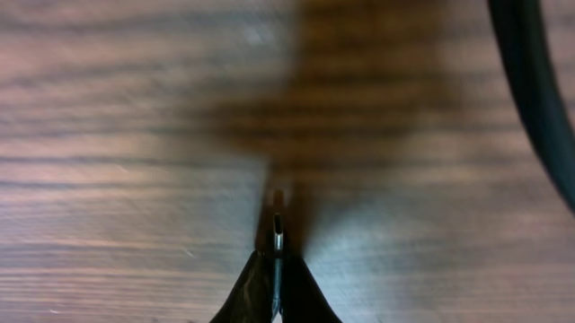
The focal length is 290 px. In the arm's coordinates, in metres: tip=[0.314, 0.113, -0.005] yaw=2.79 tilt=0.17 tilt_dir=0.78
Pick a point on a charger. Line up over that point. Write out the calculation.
Charger: at (278, 230)
Spot straight below the gripper: (285, 256)
Gap right in the picture: about -0.002 m
Gap up in the picture: about 0.014 m
Picture right, in the arm's axes = (cos(yaw), sin(yaw)) = (cos(2.79), sin(2.79)) = (-0.939, 0.344)
Picture up, in the arm's axes = (-sin(yaw), cos(yaw)) = (-0.344, -0.939)
Move = gap right * picture right + gap up * picture up = -0.002 * (-0.939, 0.344) + 0.014 * (-0.344, -0.939) = (-0.003, -0.014) m
Goal = tip + move = (0.314, 0.113) + (-0.003, -0.014) = (0.311, 0.099) m
Distance to move = sqrt((-0.003)^2 + (-0.014)^2) = 0.014 m
Lined up before the move (within 0.02 m)? 0.014 < 0.02, so yes
